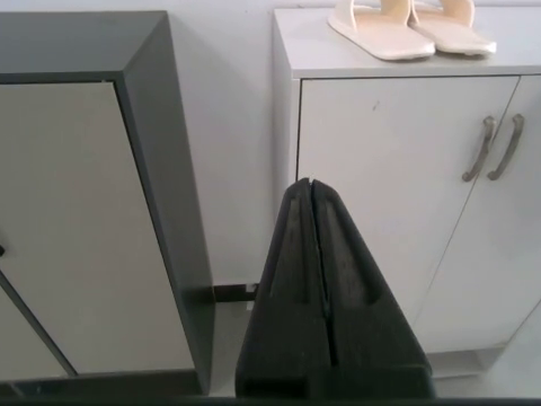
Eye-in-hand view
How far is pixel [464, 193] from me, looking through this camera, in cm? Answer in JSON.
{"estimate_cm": 54.4}
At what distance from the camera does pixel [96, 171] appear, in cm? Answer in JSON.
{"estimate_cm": 46.9}
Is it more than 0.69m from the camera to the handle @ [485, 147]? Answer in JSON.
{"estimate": false}
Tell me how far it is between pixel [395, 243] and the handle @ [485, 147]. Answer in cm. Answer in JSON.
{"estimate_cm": 20.5}
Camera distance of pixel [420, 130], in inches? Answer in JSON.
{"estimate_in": 18.5}
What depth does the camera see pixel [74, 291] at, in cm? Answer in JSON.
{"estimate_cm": 60.3}
